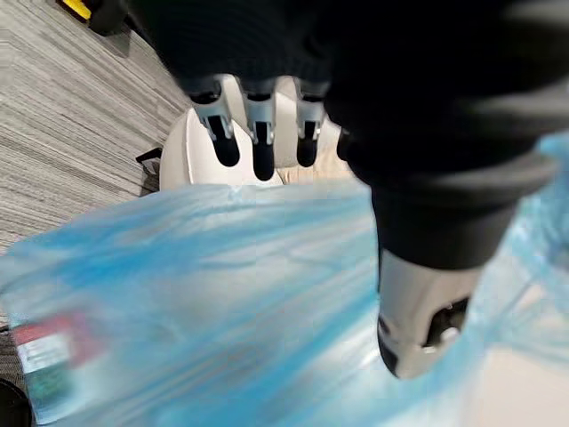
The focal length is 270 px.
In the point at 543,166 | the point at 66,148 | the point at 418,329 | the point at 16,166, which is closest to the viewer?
the point at 543,166

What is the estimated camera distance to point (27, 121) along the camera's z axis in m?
0.718

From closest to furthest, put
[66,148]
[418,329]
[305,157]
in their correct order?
[418,329]
[305,157]
[66,148]

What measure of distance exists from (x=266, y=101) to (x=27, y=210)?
0.791m

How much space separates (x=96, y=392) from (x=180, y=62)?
0.758 ft

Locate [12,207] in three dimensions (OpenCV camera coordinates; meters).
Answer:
(-0.637, -0.026, 0.601)

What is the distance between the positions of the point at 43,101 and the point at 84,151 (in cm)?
16.9

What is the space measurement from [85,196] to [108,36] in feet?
2.971

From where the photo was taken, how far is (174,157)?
745mm

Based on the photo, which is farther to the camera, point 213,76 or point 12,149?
point 12,149

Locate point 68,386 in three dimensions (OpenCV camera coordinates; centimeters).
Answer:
(-15.9, 11.7, 18.6)

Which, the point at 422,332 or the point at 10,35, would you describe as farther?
the point at 10,35

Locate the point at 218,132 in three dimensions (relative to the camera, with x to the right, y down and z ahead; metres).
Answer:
(-0.043, -0.049, 0.153)

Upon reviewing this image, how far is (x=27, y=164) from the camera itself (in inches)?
26.46

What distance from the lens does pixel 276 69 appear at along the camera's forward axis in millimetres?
64

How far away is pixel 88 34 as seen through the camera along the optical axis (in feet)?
3.592

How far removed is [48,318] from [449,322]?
0.645 ft

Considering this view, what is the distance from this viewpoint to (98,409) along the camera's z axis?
185 mm

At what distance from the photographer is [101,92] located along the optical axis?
3.315 feet

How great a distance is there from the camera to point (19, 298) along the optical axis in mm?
151

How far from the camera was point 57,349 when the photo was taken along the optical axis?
194mm

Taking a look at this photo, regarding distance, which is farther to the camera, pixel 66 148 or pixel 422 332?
pixel 66 148

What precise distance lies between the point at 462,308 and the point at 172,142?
2.783 ft
